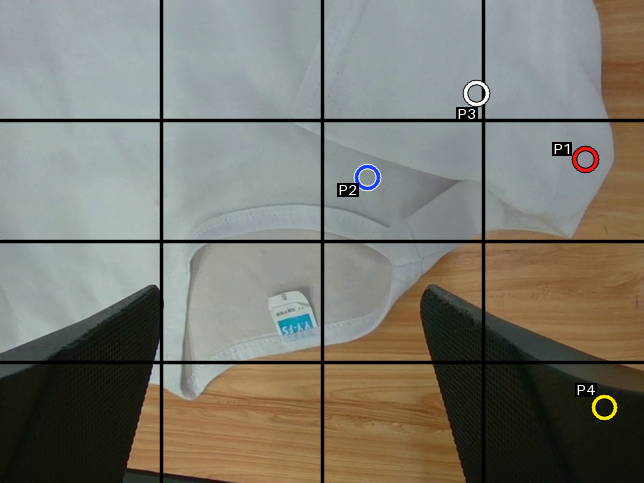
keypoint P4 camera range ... 63mm
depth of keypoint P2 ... 241mm
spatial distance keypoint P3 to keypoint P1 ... 63mm
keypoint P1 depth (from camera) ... 220mm
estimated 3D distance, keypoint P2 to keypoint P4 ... 188mm
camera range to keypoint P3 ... 223mm
